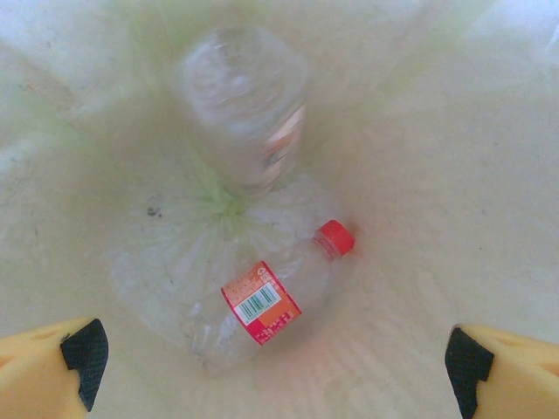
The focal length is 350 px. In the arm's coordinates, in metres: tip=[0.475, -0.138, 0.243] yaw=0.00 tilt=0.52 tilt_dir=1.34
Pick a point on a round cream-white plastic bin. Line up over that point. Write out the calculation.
Round cream-white plastic bin: pixel (454, 175)
Spot straight below the gripper: (244, 261)
Gap right in the image ~ 0.206 m
Gap up in the image ~ 0.084 m
Image right, in the arm's axes = (cos(yaw), sin(yaw)) = (cos(0.00), sin(0.00)) = (1.000, 0.000)
Image up, in the arm's axes = (-sin(yaw), cos(yaw)) = (0.000, 1.000)
Move = gap right * image right + gap up * image up = 0.206 * (1.000, 0.000) + 0.084 * (0.000, 1.000) = (0.206, 0.084) m
Goal = tip + move = (0.475, -0.138) + (0.206, 0.084) = (0.681, -0.054) m
Distance to move = sqrt(0.206**2 + 0.084**2) = 0.222 m
Lined up to begin with (within 0.02 m)? 0.222 >= 0.02, so no
